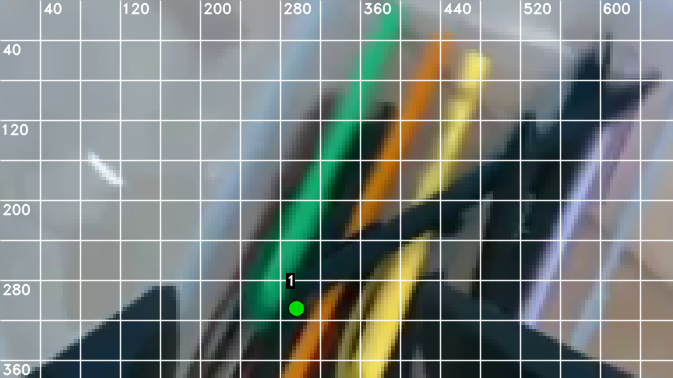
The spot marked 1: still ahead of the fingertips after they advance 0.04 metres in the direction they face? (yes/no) Yes.
